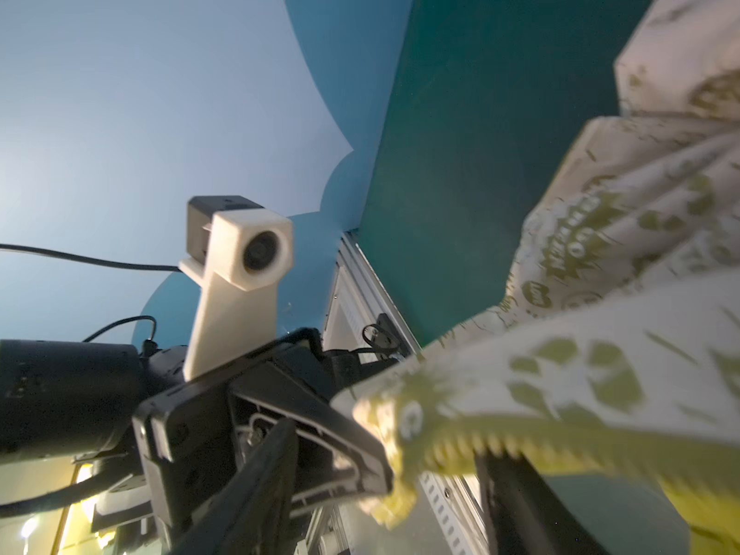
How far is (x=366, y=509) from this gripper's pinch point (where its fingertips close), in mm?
40

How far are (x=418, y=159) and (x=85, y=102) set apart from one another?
17.07 inches

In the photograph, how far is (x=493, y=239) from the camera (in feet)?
1.02

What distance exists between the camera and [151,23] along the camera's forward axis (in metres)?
0.37

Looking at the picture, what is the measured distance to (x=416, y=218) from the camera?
426mm

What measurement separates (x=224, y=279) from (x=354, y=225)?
1.757 feet

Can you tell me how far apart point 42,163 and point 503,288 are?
1.946 ft

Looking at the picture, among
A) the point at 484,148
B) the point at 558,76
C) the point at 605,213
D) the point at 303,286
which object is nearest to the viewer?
the point at 605,213

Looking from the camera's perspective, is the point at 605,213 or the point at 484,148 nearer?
the point at 605,213

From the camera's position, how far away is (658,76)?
0.16 metres

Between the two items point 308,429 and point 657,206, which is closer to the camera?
point 308,429

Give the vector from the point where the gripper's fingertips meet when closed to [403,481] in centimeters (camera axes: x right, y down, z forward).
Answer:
(1.0, 1.9, 0.9)

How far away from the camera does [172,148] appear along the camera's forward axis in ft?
1.51

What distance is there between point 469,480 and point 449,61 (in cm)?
45.0

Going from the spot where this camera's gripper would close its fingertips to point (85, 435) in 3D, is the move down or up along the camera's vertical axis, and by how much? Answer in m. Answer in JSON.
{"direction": "down", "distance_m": 0.027}

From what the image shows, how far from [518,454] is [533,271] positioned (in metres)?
0.19

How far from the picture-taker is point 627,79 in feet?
0.57

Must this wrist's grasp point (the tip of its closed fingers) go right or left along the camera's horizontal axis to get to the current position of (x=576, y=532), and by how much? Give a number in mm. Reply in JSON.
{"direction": "right", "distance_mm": 34}

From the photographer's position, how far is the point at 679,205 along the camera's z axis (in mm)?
142

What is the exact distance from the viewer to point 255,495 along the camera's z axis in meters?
0.08

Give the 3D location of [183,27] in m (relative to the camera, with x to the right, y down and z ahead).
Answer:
(-0.239, -0.300, 0.385)

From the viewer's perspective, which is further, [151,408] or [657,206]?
[657,206]

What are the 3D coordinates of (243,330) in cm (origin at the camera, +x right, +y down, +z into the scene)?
(-6.1, 2.4, 15.5)

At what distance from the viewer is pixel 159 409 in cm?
12.3

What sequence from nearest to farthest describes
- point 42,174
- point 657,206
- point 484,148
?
point 657,206 < point 484,148 < point 42,174

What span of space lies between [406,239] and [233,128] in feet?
1.02

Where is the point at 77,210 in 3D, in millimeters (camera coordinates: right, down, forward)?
(-426, -93, 461)
